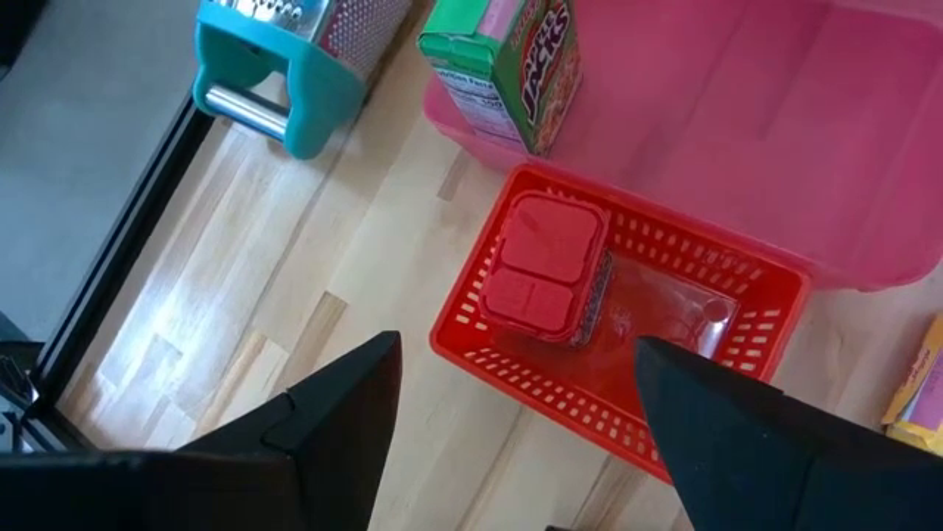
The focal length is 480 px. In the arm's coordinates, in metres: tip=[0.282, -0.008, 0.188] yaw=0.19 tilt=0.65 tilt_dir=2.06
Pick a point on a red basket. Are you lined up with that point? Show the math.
Red basket: pixel (584, 393)
Going straight down, the gripper lands at: (563, 383)
Offset right in the image ≈ 0.012 m
Offset up in the image ≈ -0.005 m
Image right, in the arm's axes = (cos(yaw), sin(yaw)) = (cos(0.19), sin(0.19)) = (0.982, 0.189)
Image up, in the arm's axes = (-sin(yaw), cos(yaw)) = (-0.189, 0.982)
Move = offset right · image right + offset up · image up = 0.012 · (0.982, 0.189) + (-0.005) · (-0.189, 0.982) = (0.013, -0.003) m
Target = tip + move = (0.282, -0.008) + (0.013, -0.003) = (0.295, -0.011) m
Length of the move = √(0.013² + (-0.003)²) = 0.013 m
Lined up (within 0.02 m)? 0.013 < 0.02, so yes
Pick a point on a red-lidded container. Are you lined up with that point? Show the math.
Red-lidded container: pixel (545, 280)
Going straight down, the gripper lands at: (563, 383)
Offset right in the image ≈ -0.001 m
Offset up in the image ≈ 0.042 m
Image right, in the arm's axes = (cos(yaw), sin(yaw)) = (cos(0.19), sin(0.19)) = (0.982, 0.189)
Image up, in the arm's axes = (-sin(yaw), cos(yaw)) = (-0.189, 0.982)
Move = offset right · image right + offset up · image up = -0.001 · (0.982, 0.189) + 0.042 · (-0.189, 0.982) = (-0.009, 0.041) m
Target = tip + move = (0.282, -0.008) + (-0.009, 0.041) = (0.273, 0.033) m
Length of the move = √((-0.009)² + 0.041²) = 0.042 m
Lined up (within 0.02 m)? 0.042 ≥ 0.02, so no
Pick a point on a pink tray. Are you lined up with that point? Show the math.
Pink tray: pixel (758, 111)
Going straight down, the gripper lands at: (563, 383)
Offset right in the image ≈ 0.124 m
Offset up in the image ≈ 0.157 m
Image right, in the arm's axes = (cos(yaw), sin(yaw)) = (cos(0.19), sin(0.19)) = (0.982, 0.189)
Image up, in the arm's axes = (-sin(yaw), cos(yaw)) = (-0.189, 0.982)
Move = offset right · image right + offset up · image up = 0.124 · (0.982, 0.189) + 0.157 · (-0.189, 0.982) = (0.092, 0.178) m
Target = tip + move = (0.282, -0.008) + (0.092, 0.178) = (0.374, 0.170) m
Length of the move = √(0.092² + 0.178²) = 0.200 m
Lined up (within 0.02 m)? 0.200 ≥ 0.02, so no
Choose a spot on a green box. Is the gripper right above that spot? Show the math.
Green box: pixel (498, 49)
Going straight down, the gripper lands at: (563, 383)
Offset right in the image ≈ -0.014 m
Offset up in the image ≈ 0.137 m
Image right, in the arm's axes = (cos(yaw), sin(yaw)) = (cos(0.19), sin(0.19)) = (0.982, 0.189)
Image up, in the arm's axes = (-sin(yaw), cos(yaw)) = (-0.189, 0.982)
Move = offset right · image right + offset up · image up = -0.014 · (0.982, 0.189) + 0.137 · (-0.189, 0.982) = (-0.040, 0.132) m
Target = tip + move = (0.282, -0.008) + (-0.040, 0.132) = (0.242, 0.124) m
Length of the move = √((-0.040)² + 0.132²) = 0.138 m
Lined up (within 0.02 m)? 0.138 ≥ 0.02, so no
